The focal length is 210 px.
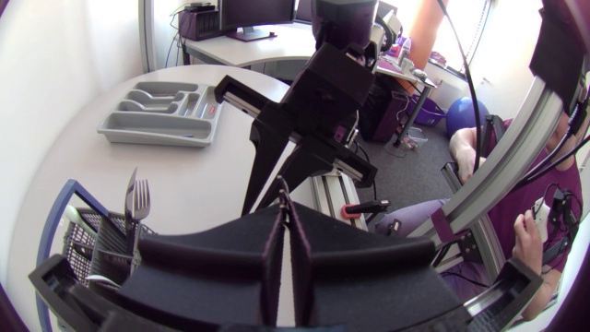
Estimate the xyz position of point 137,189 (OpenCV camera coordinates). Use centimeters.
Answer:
(-18.0, 4.7, 20.4)

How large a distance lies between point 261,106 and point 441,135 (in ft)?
9.814

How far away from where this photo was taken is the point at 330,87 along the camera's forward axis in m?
0.125

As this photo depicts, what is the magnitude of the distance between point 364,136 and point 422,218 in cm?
138.6

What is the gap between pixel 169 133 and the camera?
0.516 m

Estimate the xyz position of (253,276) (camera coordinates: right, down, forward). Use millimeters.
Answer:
(-7, 27, 38)

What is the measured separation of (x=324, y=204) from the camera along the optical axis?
0.400 m

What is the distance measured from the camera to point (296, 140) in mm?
182

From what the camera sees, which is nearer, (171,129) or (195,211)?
(195,211)

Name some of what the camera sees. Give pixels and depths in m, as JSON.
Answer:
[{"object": "organizer", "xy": [148, 138], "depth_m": 0.450}]

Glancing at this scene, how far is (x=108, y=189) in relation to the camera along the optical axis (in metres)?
0.354

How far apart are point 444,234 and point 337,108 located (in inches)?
5.83

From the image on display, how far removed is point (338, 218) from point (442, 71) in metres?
3.067

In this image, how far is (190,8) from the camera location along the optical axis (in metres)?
1.018

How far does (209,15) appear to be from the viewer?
41.86 inches

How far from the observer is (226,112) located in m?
0.626

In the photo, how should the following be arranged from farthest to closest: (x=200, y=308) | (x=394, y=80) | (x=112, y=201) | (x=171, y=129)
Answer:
(x=394, y=80) > (x=171, y=129) > (x=112, y=201) > (x=200, y=308)

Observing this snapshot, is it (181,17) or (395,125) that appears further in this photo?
(395,125)
